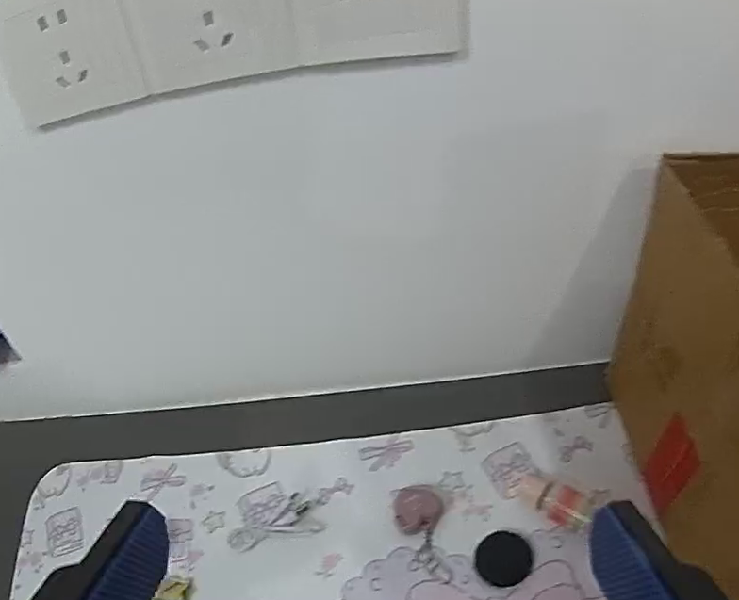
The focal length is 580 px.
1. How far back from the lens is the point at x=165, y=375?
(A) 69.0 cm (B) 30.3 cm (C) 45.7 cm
(C) 45.7 cm
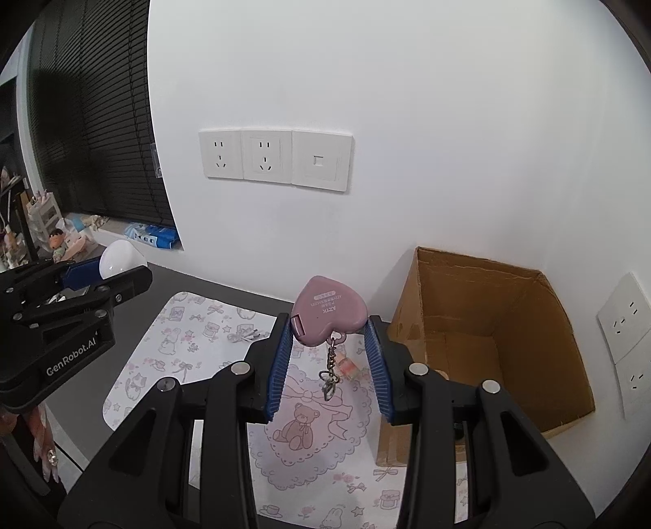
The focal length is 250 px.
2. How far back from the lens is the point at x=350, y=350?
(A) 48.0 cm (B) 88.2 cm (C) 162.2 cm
(A) 48.0 cm
